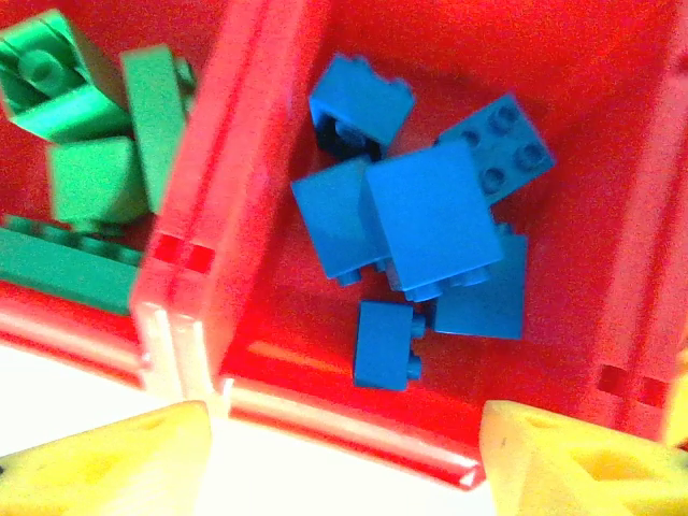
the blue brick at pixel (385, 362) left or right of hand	Right
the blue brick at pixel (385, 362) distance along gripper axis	0.052 m
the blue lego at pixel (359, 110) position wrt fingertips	0.005 m to the right; 0.056 m up; 0.086 m forward
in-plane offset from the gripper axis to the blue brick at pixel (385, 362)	0.014 m to the right; 0.025 m down
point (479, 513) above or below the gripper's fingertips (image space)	Below
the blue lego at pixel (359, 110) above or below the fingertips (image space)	Above
